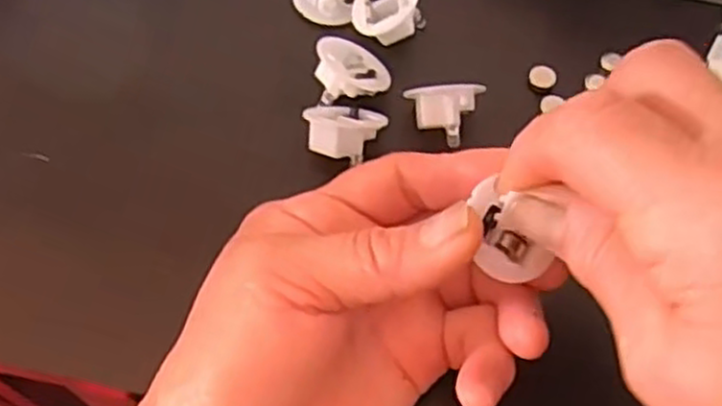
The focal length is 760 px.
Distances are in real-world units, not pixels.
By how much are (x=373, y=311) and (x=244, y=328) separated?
5.0 cm

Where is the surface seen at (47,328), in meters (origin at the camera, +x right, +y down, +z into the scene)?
(-0.197, 0.079, 0.489)

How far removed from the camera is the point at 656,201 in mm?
159

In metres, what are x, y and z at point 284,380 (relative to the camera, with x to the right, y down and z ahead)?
(-0.022, 0.050, 0.217)

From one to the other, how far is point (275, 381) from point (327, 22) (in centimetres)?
18.6

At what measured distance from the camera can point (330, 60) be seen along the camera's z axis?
314mm

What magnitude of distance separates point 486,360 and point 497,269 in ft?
0.091

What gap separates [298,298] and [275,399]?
0.030m

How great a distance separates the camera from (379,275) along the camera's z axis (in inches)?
8.54

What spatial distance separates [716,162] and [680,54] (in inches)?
1.90

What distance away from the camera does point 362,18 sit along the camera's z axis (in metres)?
0.342

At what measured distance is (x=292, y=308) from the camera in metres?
0.214

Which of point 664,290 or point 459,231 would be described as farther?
point 459,231

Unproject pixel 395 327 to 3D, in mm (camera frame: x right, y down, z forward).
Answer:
(11, 41, 250)

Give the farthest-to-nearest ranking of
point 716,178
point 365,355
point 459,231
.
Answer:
point 365,355
point 459,231
point 716,178

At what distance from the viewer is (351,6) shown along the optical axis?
348 mm

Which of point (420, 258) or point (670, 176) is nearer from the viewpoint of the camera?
point (670, 176)

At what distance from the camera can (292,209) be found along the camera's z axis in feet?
0.818

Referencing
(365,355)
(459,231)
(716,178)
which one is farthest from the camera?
(365,355)

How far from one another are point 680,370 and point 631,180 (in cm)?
4.1

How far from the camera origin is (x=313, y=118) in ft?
1.004

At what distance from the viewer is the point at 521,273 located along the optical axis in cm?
23.0

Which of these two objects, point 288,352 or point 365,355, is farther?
point 365,355
